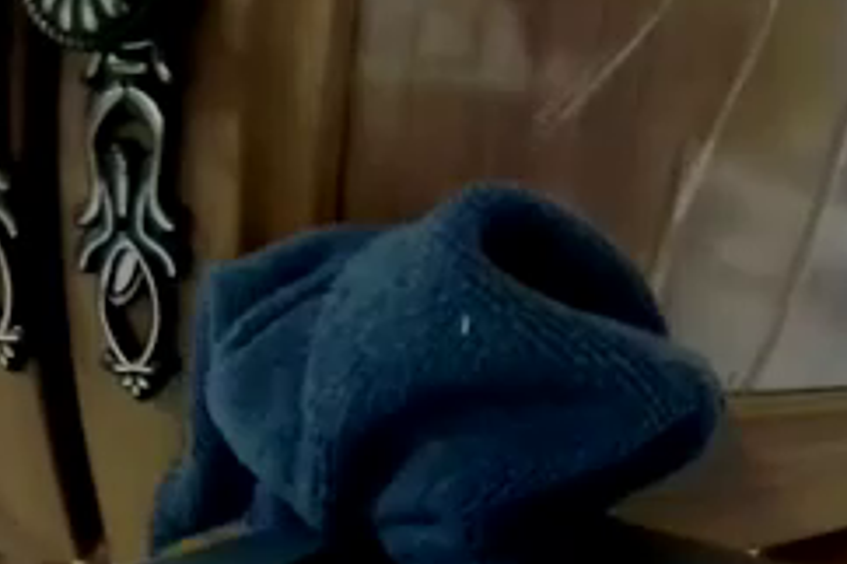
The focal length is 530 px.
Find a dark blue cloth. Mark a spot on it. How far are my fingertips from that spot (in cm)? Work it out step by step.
Where the fingertips would meet: pixel (497, 495), depth: about 11.0 cm
Dark blue cloth: pixel (442, 359), depth: about 7.0 cm
Forward = object depth - fingertip depth = 7.0 - 11.0 = -4.0 cm
Right of the fingertips: about -1.0 cm
Down from the fingertips: about -3.9 cm
Total distance = sqrt(forward^2 + right^2 + down^2) = sqrt((-4.0)^2 + (-1.0)^2 + (-3.9)^2) = 5.7 cm
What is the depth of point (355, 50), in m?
0.09
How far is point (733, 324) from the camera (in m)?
0.12
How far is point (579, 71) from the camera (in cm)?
10.0
